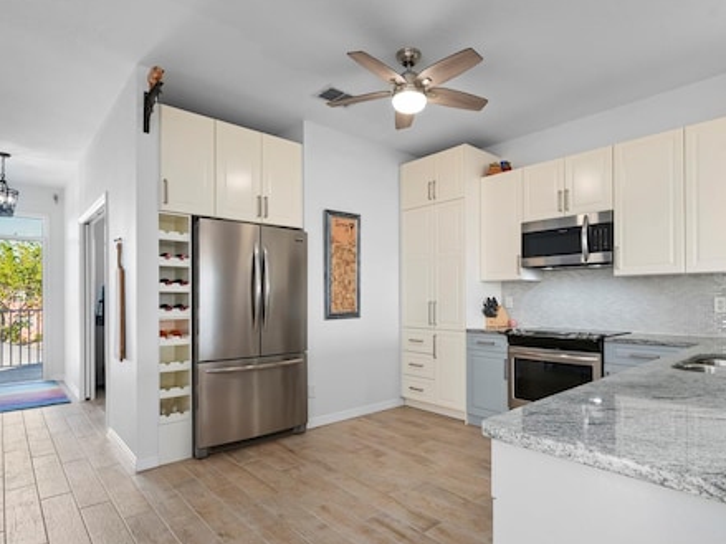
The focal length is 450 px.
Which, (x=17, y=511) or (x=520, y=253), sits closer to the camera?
(x=17, y=511)

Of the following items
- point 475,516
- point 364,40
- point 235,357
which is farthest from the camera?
point 235,357

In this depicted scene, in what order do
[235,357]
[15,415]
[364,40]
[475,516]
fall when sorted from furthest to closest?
1. [15,415]
2. [235,357]
3. [364,40]
4. [475,516]

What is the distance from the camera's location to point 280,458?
317cm

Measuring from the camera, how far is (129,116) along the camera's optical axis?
3325 millimetres

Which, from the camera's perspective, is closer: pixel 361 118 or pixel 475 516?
pixel 475 516

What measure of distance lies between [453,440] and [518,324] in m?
1.41

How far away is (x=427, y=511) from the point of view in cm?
230

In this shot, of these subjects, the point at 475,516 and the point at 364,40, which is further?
the point at 364,40

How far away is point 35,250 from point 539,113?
266 inches

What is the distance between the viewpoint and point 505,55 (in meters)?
2.94

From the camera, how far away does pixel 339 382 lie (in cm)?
412

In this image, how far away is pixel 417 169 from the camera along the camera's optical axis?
4.58 metres

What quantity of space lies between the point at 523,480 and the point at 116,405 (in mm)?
3578

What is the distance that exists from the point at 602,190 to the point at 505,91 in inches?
42.4

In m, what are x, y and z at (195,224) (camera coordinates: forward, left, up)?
(3.38, 1.20, 0.34)

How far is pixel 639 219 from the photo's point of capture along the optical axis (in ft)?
10.4

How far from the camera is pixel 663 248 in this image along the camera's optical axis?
9.92ft

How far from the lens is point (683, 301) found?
10.4ft

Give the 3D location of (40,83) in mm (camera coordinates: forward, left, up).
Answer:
(3513, 2318, 1351)

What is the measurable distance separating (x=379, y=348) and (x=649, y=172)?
2.75 metres

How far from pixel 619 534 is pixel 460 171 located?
3741 mm

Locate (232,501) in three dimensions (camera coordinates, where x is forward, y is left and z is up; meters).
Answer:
(2.52, 0.74, -1.32)
